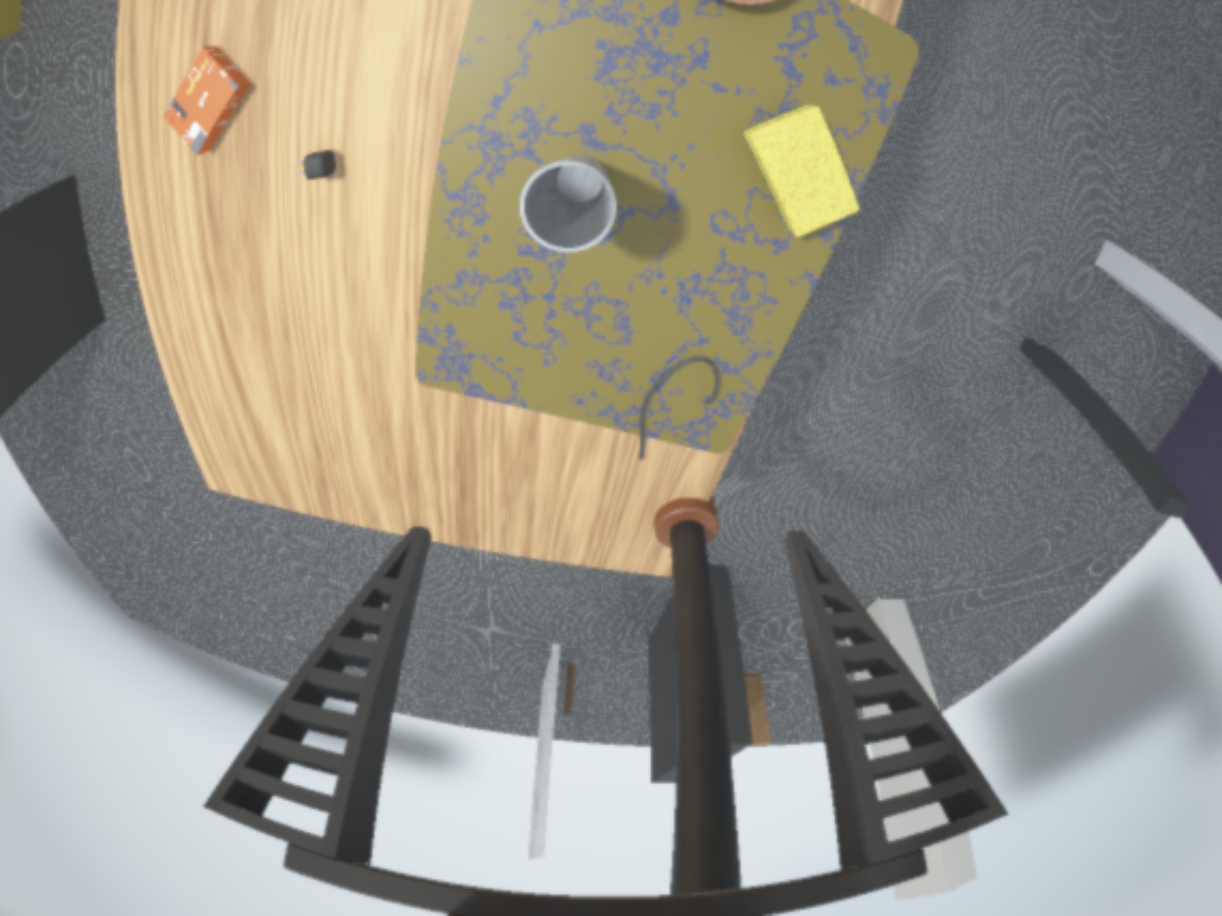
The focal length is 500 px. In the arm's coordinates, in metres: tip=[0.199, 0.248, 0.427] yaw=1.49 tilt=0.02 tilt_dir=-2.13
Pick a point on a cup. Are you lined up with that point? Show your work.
Cup: at (568, 204)
Going straight down, the gripper lands at: (618, 204)
Error right in the image ≈ -0.045 m
Error up in the image ≈ 0.004 m
Image right, in the arm's axes = (cos(yaw), sin(yaw)) = (cos(1.49), sin(1.49)) = (0.081, 0.997)
Image up, in the arm's axes = (-sin(yaw), cos(yaw)) = (-0.997, 0.081)
Move = error right · image right + error up · image up = -0.045 · (0.081, 0.997) + 0.004 · (-0.997, 0.081) = (-0.008, -0.045) m
Target = tip + move = (0.199, 0.248) + (-0.008, -0.045) = (0.191, 0.203) m
Length of the move = √((-0.008)² + (-0.045)²) = 0.046 m
Lined up (within 0.02 m)? 0.046 ≥ 0.02, so no
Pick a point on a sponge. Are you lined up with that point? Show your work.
Sponge: at (801, 170)
Going straight down, the gripper lands at: (618, 204)
Error right in the image ≈ 0.152 m
Error up in the image ≈ 0.052 m
Image right, in the arm's axes = (cos(yaw), sin(yaw)) = (cos(1.49), sin(1.49)) = (0.081, 0.997)
Image up, in the arm's axes = (-sin(yaw), cos(yaw)) = (-0.997, 0.081)
Move = error right · image right + error up · image up = 0.152 · (0.081, 0.997) + 0.052 · (-0.997, 0.081) = (-0.040, 0.156) m
Target = tip + move = (0.199, 0.248) + (-0.040, 0.156) = (0.159, 0.404) m
Length of the move = √((-0.040)² + 0.156²) = 0.161 m
Lined up (within 0.02 m)? 0.161 ≥ 0.02, so no
